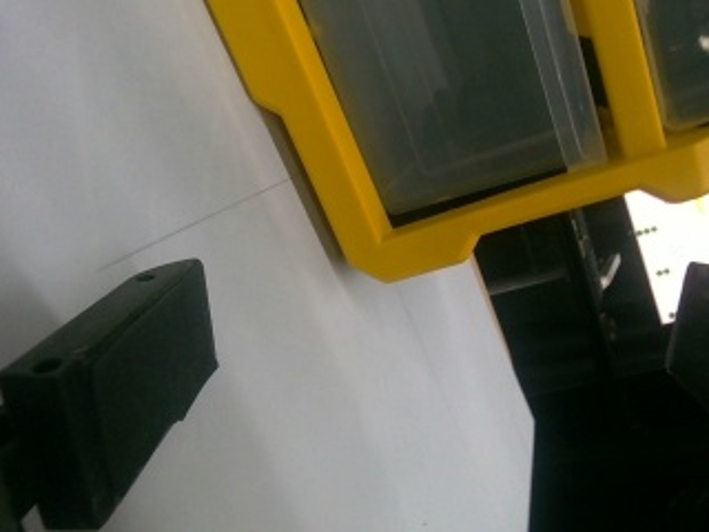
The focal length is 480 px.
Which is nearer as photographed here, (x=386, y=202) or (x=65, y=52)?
(x=65, y=52)

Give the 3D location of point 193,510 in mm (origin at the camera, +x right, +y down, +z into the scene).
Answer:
(-35, 55, 111)

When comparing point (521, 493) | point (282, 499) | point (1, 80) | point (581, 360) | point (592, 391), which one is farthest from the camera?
point (581, 360)

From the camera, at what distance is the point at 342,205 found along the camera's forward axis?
0.17 meters

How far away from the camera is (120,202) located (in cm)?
11.5

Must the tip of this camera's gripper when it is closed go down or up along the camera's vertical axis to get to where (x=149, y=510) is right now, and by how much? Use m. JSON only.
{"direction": "down", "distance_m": 0.044}

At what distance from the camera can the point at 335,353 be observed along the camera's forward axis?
0.17 metres

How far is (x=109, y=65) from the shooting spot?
12.3 centimetres

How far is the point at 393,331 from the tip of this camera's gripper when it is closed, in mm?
112

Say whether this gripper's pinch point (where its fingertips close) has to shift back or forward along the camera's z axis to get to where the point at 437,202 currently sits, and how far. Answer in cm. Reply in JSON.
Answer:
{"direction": "forward", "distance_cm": 6.2}

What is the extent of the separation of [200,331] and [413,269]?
4.00 inches

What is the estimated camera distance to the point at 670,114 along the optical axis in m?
0.13

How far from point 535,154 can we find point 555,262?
1.45 m

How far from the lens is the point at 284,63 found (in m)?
0.16

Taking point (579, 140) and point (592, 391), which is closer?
point (579, 140)

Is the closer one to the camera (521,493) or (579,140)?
(579,140)

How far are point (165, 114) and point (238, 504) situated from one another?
10.3 centimetres

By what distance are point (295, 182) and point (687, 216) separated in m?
1.75

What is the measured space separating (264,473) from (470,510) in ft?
0.52

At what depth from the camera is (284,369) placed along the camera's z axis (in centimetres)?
14.9

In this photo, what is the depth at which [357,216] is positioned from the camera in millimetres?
170

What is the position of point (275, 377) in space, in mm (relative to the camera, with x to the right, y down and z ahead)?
(-23, 33, 145)

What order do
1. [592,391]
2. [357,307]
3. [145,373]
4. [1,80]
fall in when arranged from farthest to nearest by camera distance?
[592,391], [357,307], [1,80], [145,373]

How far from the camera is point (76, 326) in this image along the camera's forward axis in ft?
0.21

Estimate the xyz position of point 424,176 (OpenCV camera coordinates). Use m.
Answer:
(0.025, -0.032, 0.171)

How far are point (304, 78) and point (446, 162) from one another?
55 millimetres

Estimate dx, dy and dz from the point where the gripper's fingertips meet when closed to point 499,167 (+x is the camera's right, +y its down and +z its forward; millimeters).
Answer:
(30, -40, 48)
